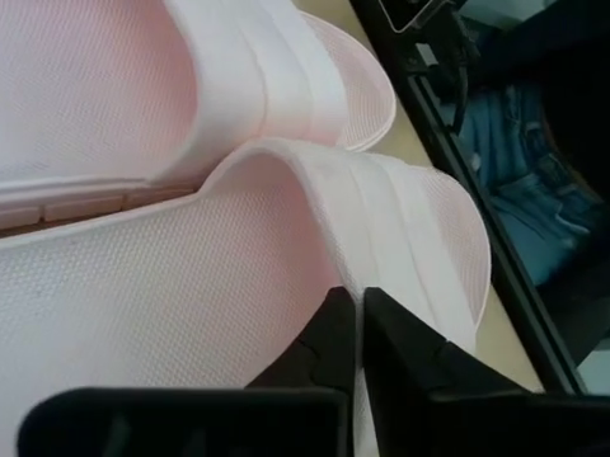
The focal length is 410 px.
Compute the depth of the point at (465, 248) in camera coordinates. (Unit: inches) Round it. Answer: About 7 inches
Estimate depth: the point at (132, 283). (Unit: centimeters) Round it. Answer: About 13 centimeters
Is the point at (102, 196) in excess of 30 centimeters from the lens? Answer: No
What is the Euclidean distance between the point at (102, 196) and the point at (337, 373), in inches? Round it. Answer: About 4 inches
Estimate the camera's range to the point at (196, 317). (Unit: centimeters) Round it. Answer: About 13 centimeters
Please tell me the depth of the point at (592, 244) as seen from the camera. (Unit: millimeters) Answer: About 581 millimeters
